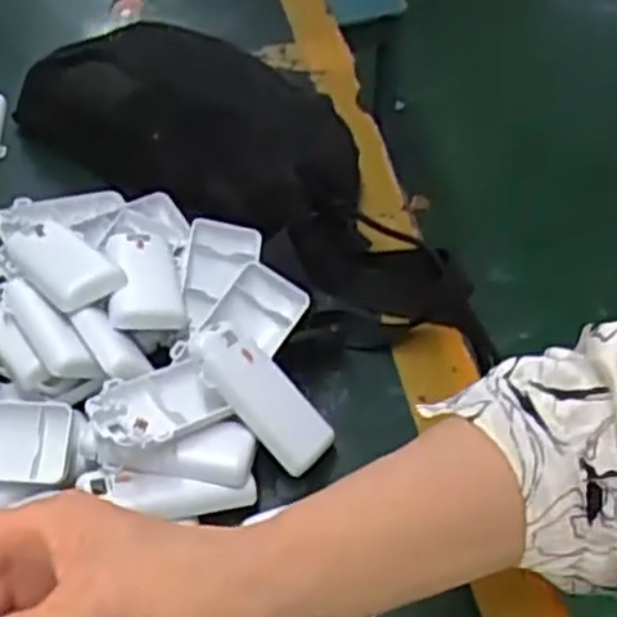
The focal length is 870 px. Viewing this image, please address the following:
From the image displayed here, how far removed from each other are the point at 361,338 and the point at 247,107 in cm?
18.1

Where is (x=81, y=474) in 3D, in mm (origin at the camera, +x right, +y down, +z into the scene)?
(-122, 89, 450)

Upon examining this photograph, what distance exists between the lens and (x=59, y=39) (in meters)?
0.918

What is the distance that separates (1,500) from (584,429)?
29.4 centimetres

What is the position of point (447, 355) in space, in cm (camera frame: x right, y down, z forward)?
(8.5, 3.1, 54.5)

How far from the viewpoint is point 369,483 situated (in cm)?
32.3

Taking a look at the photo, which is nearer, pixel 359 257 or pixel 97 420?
pixel 97 420

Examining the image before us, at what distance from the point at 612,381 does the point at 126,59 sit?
44.5cm

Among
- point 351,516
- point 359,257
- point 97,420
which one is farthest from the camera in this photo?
point 359,257

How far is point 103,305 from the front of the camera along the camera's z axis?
1.666 ft

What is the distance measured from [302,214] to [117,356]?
0.681 feet

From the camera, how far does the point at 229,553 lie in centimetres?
27.4

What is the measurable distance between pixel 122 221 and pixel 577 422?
0.344 meters

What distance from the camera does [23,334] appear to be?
0.496 meters

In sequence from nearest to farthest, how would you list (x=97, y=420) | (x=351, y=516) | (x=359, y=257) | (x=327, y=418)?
1. (x=351, y=516)
2. (x=97, y=420)
3. (x=327, y=418)
4. (x=359, y=257)

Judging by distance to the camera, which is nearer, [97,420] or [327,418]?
[97,420]

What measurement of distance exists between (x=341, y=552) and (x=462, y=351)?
27.2 cm

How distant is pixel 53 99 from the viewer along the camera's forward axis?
2.230 ft

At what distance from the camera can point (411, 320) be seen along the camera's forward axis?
1.846 ft

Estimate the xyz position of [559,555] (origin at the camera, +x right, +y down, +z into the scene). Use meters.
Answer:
(0.106, 0.106, 0.369)

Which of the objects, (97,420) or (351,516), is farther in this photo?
(97,420)

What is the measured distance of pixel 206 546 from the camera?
0.893 feet

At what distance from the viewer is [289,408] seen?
0.479m
